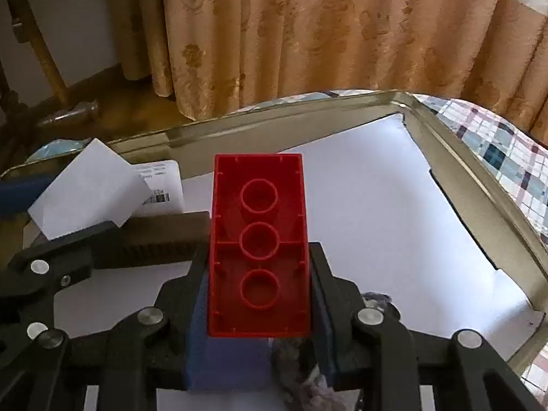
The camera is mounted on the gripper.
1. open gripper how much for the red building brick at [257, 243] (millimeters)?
approximately 32 mm
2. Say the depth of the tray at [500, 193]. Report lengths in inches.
approximately 6.8 in
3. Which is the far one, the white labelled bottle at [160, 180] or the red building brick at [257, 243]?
the white labelled bottle
